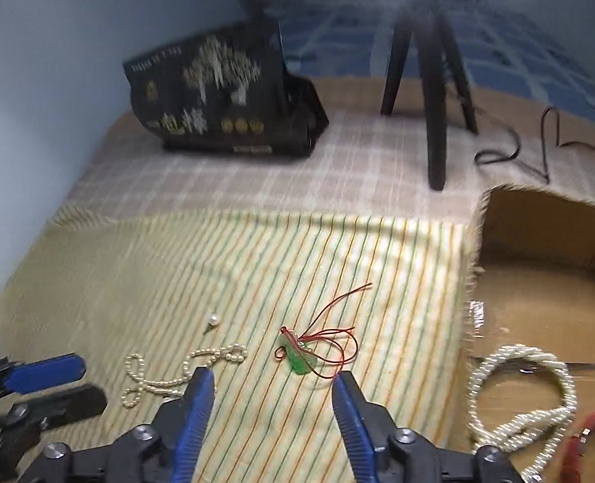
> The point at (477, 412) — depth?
13.7 cm.
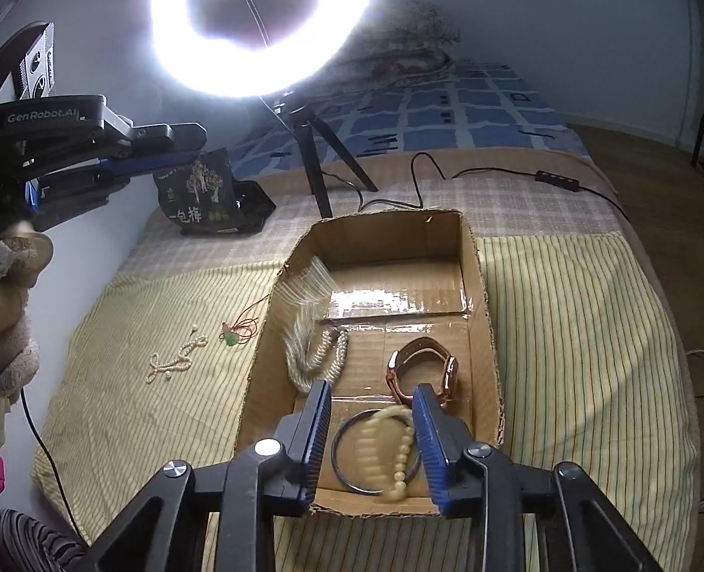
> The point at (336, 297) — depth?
33.1 cm.
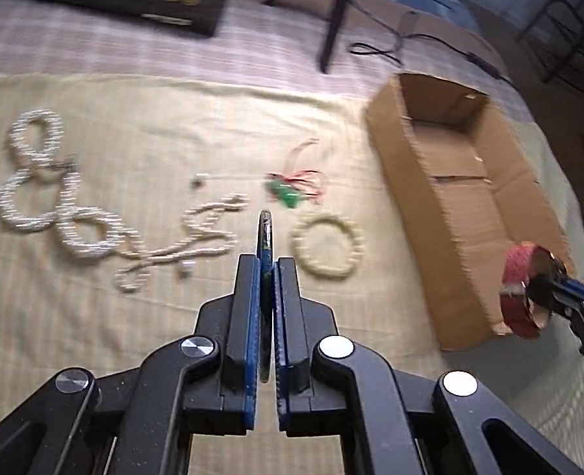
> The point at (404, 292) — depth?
33.1 cm.
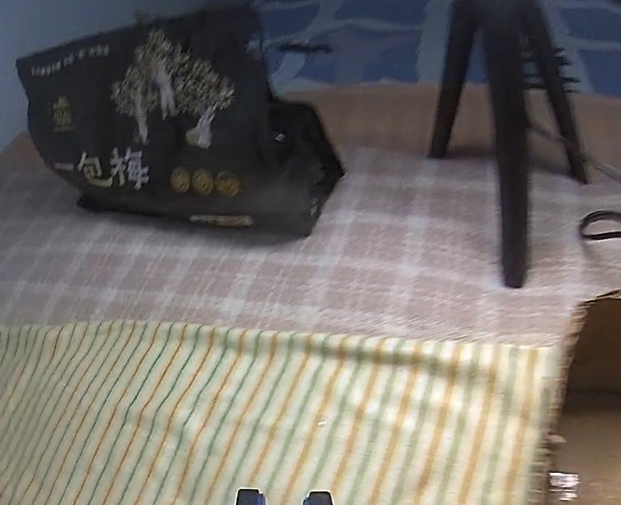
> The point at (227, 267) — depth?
32.8 cm.
